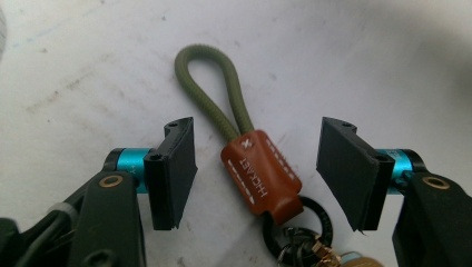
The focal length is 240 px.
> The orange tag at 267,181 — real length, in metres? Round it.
0.04
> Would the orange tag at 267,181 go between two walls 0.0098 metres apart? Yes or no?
no
